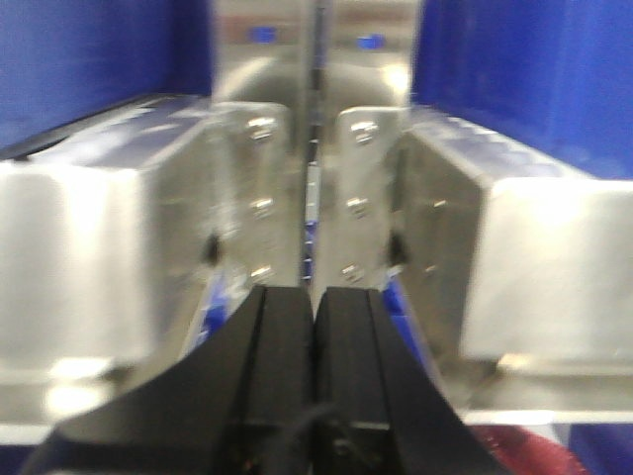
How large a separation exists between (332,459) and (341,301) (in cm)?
3.7

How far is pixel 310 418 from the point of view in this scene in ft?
0.223

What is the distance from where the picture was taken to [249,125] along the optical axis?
0.857 ft

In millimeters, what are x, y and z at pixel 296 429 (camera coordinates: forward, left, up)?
(67, 1, -29)

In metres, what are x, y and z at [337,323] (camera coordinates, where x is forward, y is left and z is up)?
(0.090, -0.006, -0.020)

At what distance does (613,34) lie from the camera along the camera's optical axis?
0.845 feet

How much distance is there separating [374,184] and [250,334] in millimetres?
204

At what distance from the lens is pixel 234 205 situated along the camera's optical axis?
0.282 meters

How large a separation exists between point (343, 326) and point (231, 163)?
19.3 centimetres

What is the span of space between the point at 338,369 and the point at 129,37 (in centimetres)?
40.1

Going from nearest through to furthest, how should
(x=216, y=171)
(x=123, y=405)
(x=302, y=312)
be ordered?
(x=123, y=405), (x=302, y=312), (x=216, y=171)

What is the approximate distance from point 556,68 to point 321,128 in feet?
0.477

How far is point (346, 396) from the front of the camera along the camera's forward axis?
0.071 m

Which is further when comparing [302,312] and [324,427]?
[302,312]

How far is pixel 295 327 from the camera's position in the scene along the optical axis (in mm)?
90

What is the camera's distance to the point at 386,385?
0.073 metres

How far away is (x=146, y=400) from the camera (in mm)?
63

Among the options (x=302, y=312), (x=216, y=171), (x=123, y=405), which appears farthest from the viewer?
(x=216, y=171)

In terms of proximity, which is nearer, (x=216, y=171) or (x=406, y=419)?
(x=406, y=419)

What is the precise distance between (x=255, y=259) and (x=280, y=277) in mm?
19

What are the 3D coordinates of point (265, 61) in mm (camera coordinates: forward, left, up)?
(249, 20, 78)

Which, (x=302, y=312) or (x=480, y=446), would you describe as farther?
(x=302, y=312)

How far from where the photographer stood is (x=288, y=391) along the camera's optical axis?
2.86 inches
